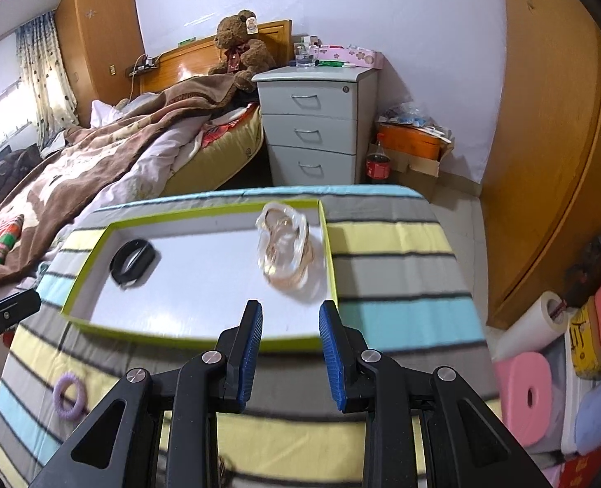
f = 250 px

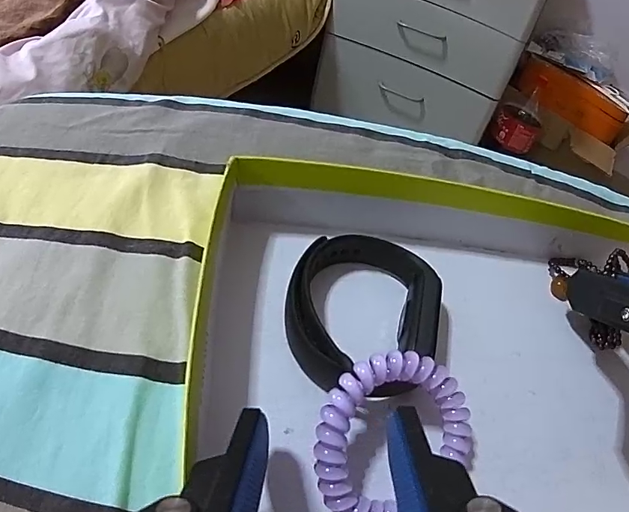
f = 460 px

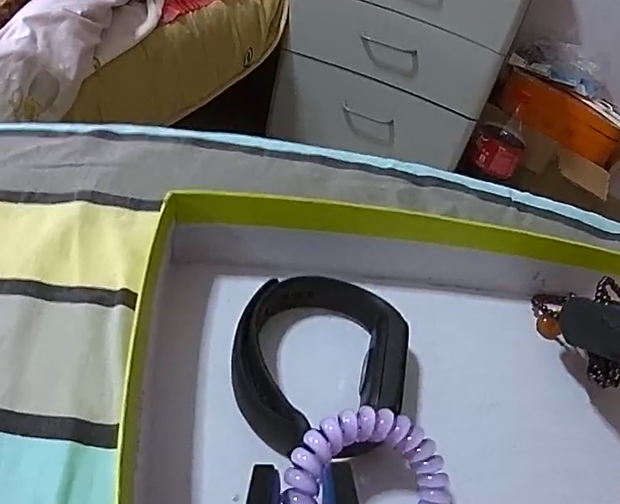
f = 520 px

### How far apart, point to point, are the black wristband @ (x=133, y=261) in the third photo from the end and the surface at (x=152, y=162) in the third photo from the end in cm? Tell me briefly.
Best guess: 50 cm.

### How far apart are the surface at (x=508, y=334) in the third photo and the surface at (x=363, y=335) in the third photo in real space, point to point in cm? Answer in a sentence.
I get 7 cm.

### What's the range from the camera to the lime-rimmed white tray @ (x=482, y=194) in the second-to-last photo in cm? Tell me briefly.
Estimated at 19 cm.

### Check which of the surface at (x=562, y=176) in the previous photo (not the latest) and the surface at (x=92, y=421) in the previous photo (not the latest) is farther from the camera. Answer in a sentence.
I'd go with the surface at (x=562, y=176) in the previous photo (not the latest).

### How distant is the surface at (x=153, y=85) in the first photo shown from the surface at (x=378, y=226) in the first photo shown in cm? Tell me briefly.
214 cm or so.

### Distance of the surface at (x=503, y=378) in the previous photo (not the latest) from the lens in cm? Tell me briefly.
16 cm.

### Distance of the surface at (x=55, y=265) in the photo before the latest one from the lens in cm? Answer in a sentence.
The camera is 16 cm from the surface at (x=55, y=265) in the photo before the latest one.

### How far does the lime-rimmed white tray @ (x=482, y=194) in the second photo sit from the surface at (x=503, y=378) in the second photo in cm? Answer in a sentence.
I get 8 cm.

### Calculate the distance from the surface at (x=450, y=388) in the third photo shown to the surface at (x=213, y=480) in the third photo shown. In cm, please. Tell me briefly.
About 9 cm apart.

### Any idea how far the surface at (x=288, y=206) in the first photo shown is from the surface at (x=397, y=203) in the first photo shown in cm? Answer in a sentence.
I get 15 cm.

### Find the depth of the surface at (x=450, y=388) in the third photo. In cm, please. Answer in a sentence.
Its depth is about 17 cm.

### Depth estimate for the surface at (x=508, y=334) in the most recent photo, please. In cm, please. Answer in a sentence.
Its depth is about 20 cm.

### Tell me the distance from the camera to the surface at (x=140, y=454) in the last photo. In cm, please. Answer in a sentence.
The surface at (x=140, y=454) in the last photo sits about 12 cm away.

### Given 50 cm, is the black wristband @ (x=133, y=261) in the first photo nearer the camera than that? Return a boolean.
True

